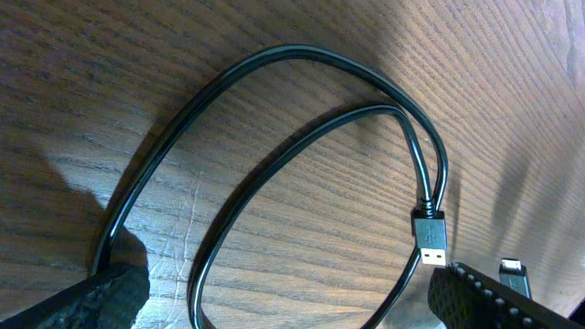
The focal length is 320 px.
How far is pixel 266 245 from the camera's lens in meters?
0.120

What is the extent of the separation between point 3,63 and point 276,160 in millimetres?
73

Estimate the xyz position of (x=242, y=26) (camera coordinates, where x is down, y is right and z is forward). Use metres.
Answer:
(-0.038, -0.014, 0.087)

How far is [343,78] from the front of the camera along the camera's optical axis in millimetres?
112

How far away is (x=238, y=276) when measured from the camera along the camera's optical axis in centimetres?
11.8

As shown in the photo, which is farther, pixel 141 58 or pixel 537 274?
pixel 537 274

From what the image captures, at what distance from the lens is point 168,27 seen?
7.8 cm

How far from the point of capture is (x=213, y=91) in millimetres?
88

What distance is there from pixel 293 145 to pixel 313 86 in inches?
0.83

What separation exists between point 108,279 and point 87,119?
0.137 feet

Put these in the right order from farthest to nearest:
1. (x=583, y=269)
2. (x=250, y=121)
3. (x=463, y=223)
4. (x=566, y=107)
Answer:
(x=583, y=269) → (x=566, y=107) → (x=463, y=223) → (x=250, y=121)

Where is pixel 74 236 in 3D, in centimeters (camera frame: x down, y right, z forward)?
(1.9, -5.8, 8.3)

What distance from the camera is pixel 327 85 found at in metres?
0.109

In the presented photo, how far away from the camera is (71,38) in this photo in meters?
0.069

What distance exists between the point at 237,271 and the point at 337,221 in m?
0.047

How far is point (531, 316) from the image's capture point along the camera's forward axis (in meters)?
0.064

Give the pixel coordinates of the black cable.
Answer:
(286,49)

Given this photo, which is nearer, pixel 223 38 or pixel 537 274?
pixel 223 38
